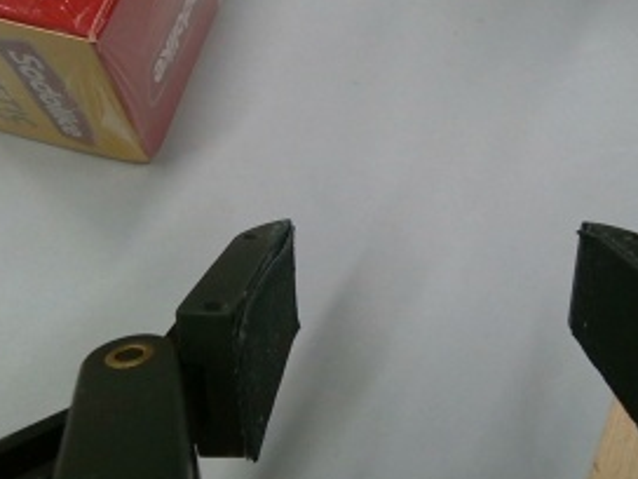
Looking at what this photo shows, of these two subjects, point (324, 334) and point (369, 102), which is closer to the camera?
point (324, 334)

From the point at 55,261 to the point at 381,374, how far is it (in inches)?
3.82

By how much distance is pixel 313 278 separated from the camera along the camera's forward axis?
0.505 feet

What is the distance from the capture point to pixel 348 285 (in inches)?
6.05

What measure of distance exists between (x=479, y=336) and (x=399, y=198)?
0.05 meters

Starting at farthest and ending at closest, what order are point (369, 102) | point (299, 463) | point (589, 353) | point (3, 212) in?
point (369, 102) > point (3, 212) > point (299, 463) > point (589, 353)

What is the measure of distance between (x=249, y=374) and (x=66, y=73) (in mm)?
93

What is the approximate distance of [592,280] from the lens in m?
0.09

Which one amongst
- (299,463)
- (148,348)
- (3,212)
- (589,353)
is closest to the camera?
(148,348)

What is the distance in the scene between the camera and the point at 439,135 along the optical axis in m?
0.17

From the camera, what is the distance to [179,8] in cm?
15.3

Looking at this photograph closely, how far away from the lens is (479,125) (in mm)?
177

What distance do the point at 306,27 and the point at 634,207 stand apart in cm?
13.5

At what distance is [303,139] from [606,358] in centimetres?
11.5

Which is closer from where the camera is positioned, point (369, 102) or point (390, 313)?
point (390, 313)

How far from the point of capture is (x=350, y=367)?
0.476 feet

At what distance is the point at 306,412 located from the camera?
0.461 feet

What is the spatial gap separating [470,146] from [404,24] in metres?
0.06

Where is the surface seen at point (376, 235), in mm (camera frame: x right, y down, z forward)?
(18, -1, 160)

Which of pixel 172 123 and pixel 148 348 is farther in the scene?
pixel 172 123

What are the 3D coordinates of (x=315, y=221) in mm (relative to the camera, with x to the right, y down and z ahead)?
(-1, -5, 161)

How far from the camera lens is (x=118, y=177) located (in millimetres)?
162

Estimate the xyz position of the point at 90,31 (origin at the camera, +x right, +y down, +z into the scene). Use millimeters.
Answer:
(-48, -44, 116)
